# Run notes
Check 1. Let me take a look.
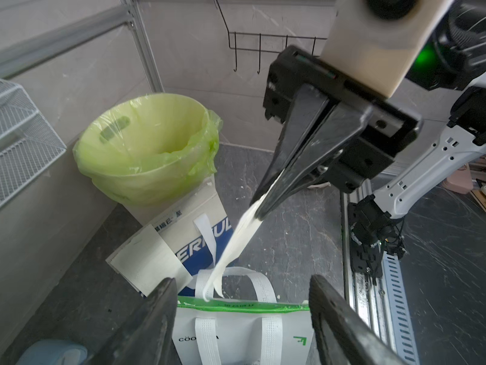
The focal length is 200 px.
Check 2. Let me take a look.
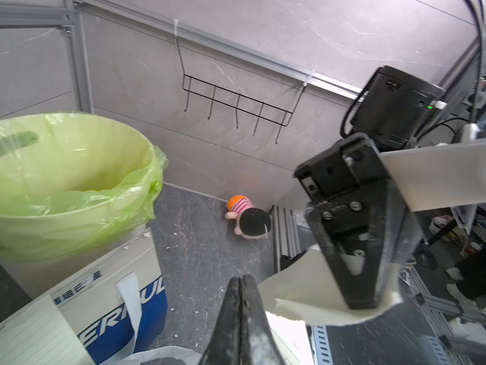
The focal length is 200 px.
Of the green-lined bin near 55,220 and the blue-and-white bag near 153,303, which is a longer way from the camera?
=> The blue-and-white bag, it's more distant.
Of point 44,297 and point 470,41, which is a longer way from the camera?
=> Point 470,41.
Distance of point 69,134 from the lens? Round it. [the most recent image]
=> Around 41cm.
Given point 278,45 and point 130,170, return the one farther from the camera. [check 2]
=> Point 278,45.
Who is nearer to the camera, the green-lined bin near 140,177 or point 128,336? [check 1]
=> Point 128,336 sits closer.
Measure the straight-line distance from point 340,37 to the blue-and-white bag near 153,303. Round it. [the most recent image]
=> Just about 70cm.
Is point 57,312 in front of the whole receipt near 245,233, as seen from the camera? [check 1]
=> No.
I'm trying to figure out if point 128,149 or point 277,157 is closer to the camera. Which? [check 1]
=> Closer: point 277,157
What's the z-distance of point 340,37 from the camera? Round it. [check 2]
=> Approximately 52cm.
